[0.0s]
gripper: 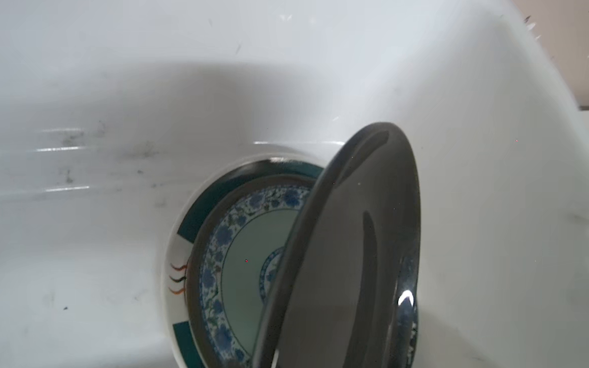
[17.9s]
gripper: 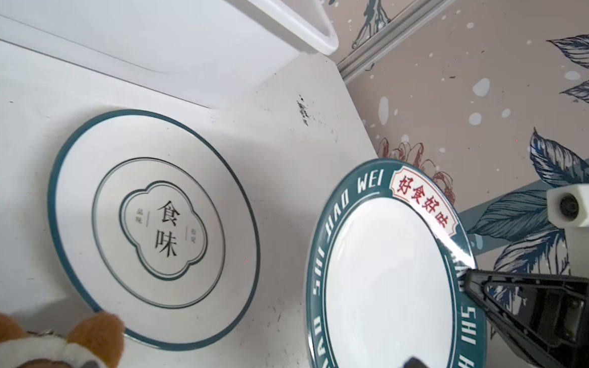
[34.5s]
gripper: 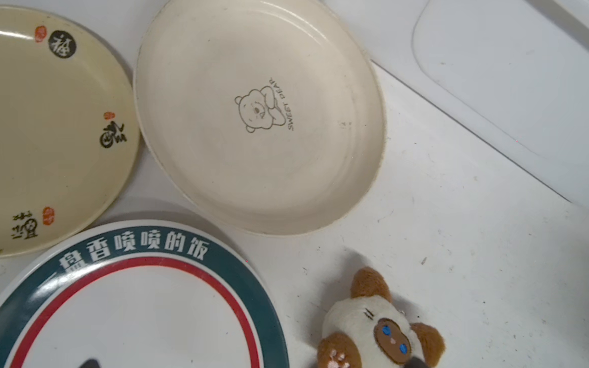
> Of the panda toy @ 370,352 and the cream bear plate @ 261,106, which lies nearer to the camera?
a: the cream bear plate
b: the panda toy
b
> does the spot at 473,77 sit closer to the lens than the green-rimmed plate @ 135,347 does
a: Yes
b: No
b
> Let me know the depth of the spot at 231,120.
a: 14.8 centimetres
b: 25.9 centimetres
b
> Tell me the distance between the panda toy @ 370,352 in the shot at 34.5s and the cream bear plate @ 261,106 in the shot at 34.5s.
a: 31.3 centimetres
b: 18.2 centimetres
b
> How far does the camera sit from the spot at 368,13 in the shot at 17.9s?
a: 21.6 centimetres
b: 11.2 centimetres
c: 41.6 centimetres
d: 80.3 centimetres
d
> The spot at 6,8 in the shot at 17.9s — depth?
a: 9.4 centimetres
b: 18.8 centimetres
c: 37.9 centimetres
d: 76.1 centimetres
b
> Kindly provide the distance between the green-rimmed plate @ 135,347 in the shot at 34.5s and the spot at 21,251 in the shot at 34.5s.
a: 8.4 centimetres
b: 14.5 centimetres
a
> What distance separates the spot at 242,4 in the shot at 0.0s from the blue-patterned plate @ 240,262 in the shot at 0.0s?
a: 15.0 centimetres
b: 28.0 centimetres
a
